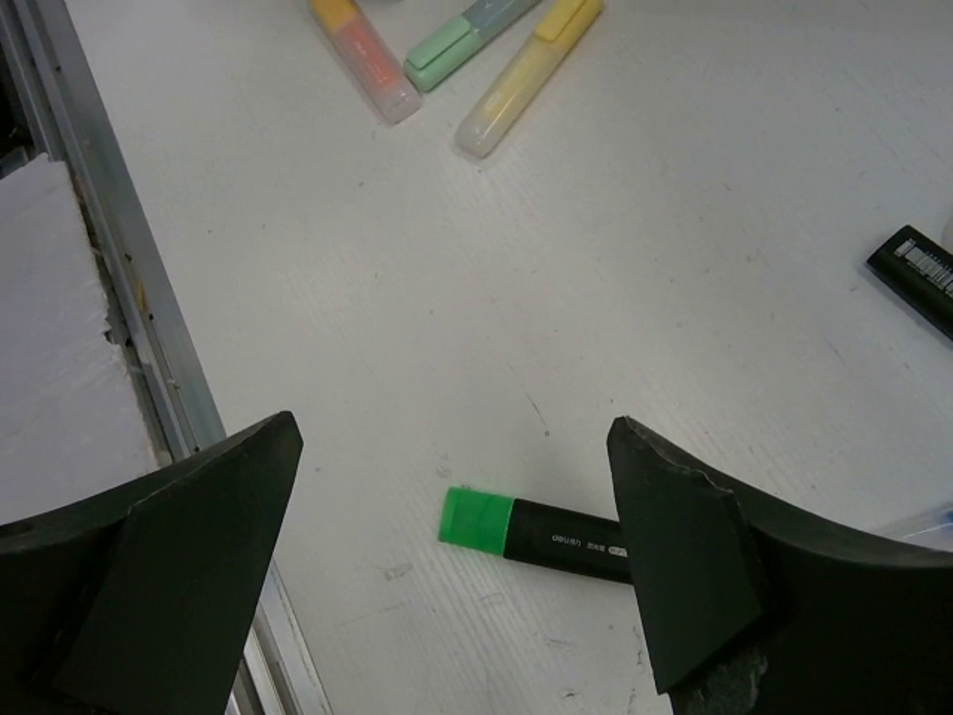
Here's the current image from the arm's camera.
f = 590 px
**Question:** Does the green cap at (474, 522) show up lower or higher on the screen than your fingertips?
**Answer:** The green cap at (474, 522) is lower in the photo.

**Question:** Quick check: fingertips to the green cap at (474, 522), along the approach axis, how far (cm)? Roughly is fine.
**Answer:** About 3cm along the axis.

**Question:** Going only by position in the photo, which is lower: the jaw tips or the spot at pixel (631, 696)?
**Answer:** In the photo, the spot at pixel (631, 696) appears lower than the jaw tips.

